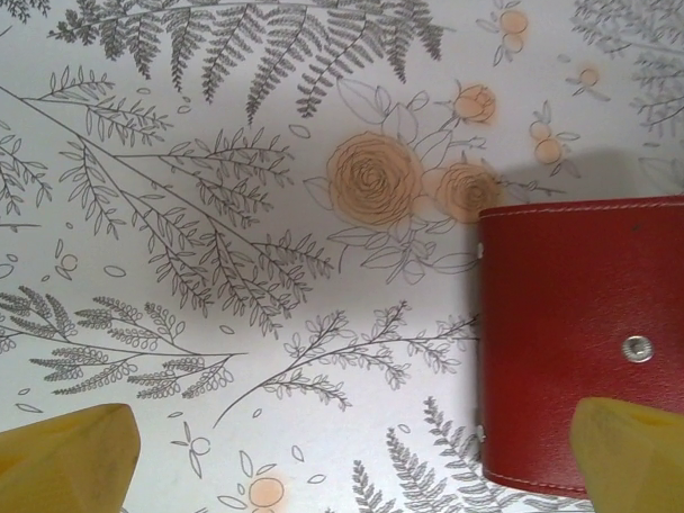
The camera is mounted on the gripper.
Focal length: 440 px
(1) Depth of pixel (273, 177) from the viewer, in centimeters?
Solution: 17.7 cm
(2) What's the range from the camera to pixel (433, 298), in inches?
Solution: 7.1 in
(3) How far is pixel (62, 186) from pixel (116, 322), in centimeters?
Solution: 5.6 cm
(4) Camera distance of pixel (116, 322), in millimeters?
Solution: 164 mm
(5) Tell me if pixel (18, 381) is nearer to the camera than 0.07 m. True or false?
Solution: false
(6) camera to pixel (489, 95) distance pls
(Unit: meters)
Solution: 0.192 m
